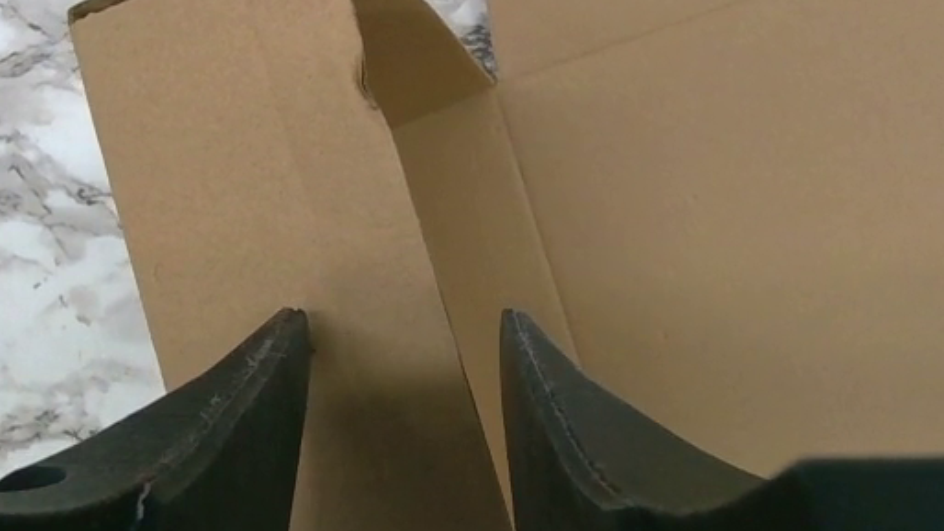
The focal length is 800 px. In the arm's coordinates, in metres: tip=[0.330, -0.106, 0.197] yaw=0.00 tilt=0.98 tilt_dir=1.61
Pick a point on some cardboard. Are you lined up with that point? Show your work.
Cardboard: pixel (820, 171)
Going straight down, the gripper lands at: (402, 326)
Gap right in the picture ≈ 0.144 m
Gap up in the picture ≈ 0.055 m
Picture right, in the arm's axes = (cos(yaw), sin(yaw)) = (cos(0.00), sin(0.00)) = (1.000, 0.000)
Picture up, in the arm's axes = (-sin(yaw), cos(yaw)) = (0.000, 1.000)
Move = gap right × picture right + gap up × picture up = 0.144 × (1.000, 0.000) + 0.055 × (0.000, 1.000) = (0.144, 0.055) m
New position = tip + move = (0.330, -0.106) + (0.144, 0.055) = (0.474, -0.051) m
Length of the move = √(0.144² + 0.055²) = 0.154 m
Lined up (within 0.02 m)? 0.154 ≥ 0.02, so no
